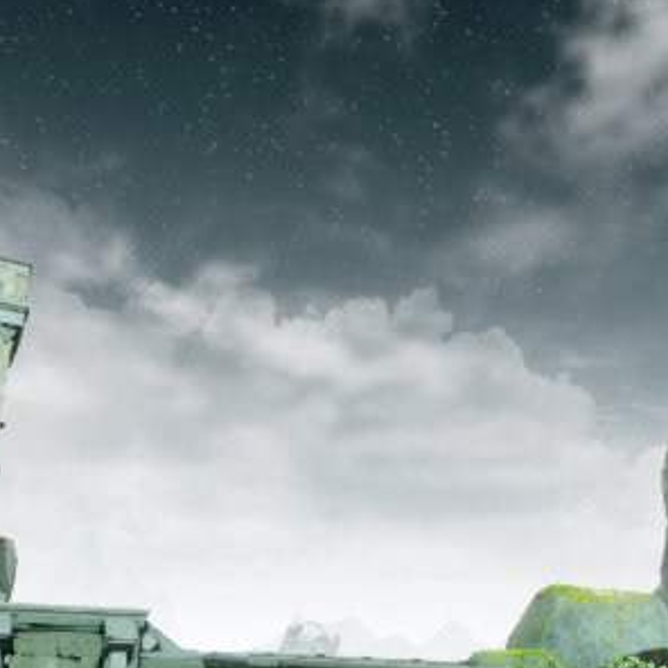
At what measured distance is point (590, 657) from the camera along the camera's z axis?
13.1 meters

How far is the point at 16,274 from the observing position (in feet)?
78.5

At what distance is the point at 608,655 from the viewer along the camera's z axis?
42.7 ft

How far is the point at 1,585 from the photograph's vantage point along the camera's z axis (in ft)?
77.0

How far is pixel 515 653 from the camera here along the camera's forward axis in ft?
42.6
